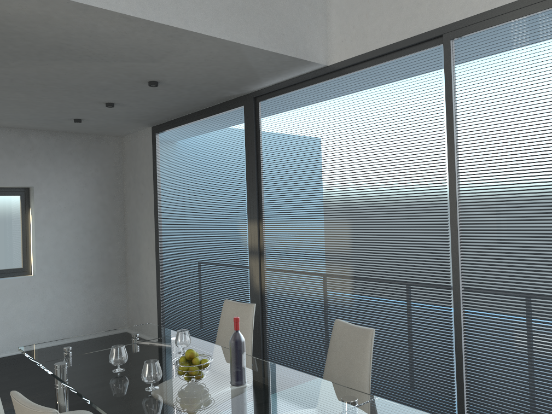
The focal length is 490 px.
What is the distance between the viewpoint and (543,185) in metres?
2.60

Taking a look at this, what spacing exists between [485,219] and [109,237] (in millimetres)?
5107

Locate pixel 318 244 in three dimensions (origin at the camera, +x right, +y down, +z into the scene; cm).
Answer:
(34, 31, 392)

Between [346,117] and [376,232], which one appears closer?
[376,232]

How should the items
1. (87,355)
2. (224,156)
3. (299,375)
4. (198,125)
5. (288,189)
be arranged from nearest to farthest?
(299,375), (87,355), (288,189), (224,156), (198,125)

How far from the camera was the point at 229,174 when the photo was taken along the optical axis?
190 inches

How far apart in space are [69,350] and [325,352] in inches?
74.2

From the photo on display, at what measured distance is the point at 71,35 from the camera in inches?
117

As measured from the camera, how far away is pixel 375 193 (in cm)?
345

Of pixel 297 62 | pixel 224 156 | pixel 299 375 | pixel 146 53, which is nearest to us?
pixel 299 375

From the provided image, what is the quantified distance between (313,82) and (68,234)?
13.1ft

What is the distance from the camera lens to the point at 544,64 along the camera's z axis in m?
2.58

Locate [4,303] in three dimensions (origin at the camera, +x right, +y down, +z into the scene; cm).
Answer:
(-320, 114, 572)

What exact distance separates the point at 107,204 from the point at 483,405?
17.2ft

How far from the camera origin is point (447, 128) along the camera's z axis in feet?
9.91

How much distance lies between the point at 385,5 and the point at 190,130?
2.71 metres

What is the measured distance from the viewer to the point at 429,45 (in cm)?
313

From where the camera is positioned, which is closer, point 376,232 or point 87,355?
point 87,355

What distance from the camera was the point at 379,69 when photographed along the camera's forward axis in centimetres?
344

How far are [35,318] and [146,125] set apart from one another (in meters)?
2.72

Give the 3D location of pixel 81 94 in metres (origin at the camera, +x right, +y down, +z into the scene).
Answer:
(-1.76, -1.02, 4.40)

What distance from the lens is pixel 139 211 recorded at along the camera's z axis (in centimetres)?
635

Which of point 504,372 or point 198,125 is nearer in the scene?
point 504,372
